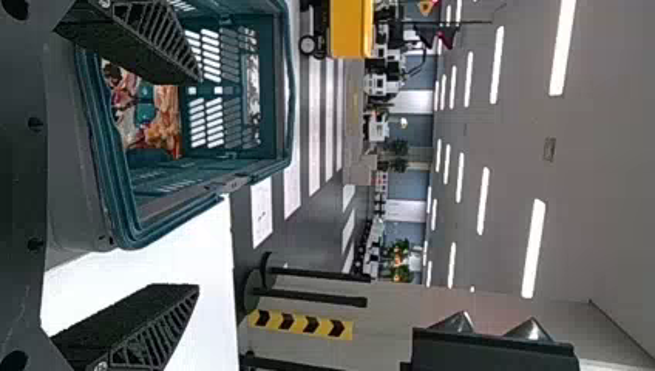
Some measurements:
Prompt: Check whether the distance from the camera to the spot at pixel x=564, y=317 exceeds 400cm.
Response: No.

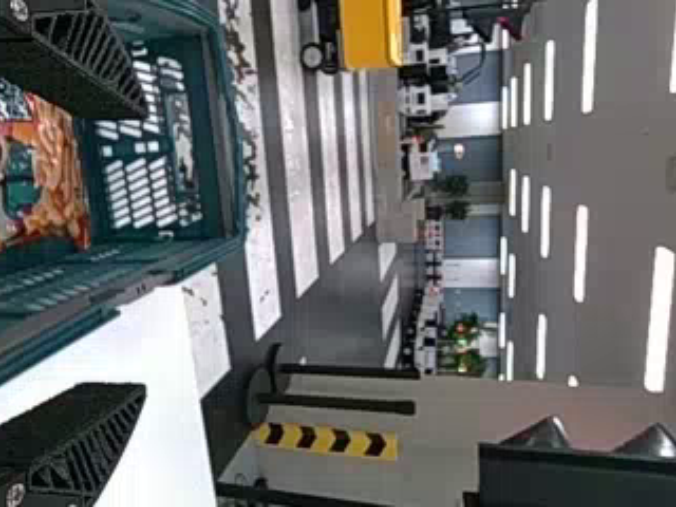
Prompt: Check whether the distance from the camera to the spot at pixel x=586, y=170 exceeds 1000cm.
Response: No.

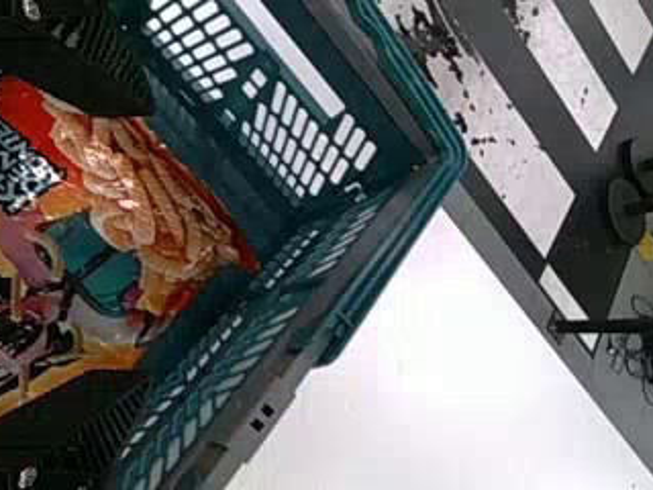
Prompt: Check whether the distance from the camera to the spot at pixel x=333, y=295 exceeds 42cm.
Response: No.

